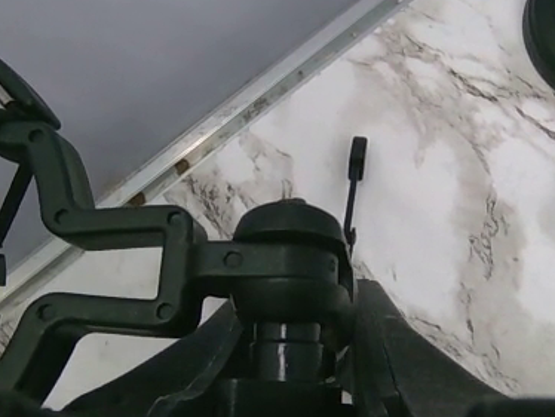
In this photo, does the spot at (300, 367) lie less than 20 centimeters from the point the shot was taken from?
Yes.

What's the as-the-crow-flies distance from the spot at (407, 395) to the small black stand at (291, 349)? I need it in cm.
It comes to 4 centimeters.

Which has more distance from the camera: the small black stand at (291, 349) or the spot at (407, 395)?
The small black stand at (291, 349) is farther.

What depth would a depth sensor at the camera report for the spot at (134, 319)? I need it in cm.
It's 13 centimeters away.

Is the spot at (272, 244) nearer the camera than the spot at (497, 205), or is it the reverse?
The spot at (272, 244) is closer to the camera.

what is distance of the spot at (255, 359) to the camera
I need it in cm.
11 centimeters, roughly.

